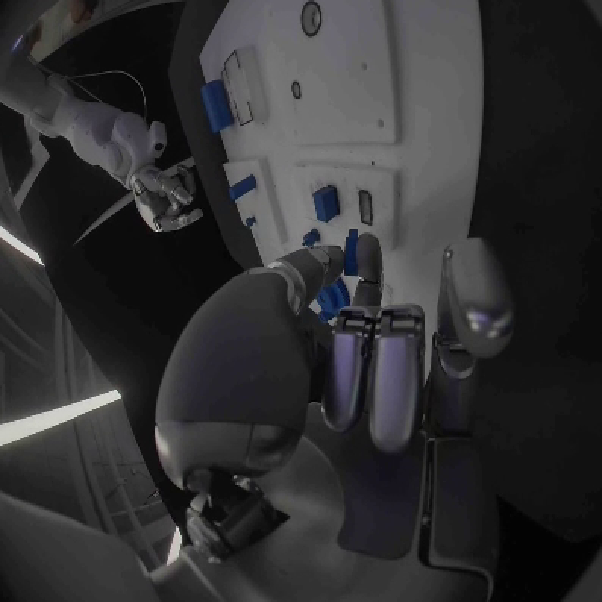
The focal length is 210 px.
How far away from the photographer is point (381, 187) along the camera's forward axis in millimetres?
129

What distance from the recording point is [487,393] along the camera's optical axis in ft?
0.46

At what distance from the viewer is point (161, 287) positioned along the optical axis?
911mm

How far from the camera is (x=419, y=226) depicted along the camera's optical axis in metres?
0.13

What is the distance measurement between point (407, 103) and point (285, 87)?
0.364 ft

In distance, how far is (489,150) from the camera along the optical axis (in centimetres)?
7.0

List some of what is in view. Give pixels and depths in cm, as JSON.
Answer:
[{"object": "board", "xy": [351, 61], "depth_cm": 9.2}]

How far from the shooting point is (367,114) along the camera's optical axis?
107mm

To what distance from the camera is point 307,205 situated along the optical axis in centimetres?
21.1

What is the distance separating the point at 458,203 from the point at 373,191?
0.06 m

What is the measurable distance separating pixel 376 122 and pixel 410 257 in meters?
0.09

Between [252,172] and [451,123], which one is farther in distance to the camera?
[252,172]

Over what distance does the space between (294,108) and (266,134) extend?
0.255 feet

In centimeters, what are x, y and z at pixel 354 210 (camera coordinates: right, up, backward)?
(4.4, 6.1, -16.2)

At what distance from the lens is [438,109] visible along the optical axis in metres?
0.08

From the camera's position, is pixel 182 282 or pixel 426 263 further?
pixel 182 282

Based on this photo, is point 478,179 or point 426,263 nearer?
point 478,179

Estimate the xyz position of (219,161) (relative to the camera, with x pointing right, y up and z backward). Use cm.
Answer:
(-19.1, 25.0, -40.7)
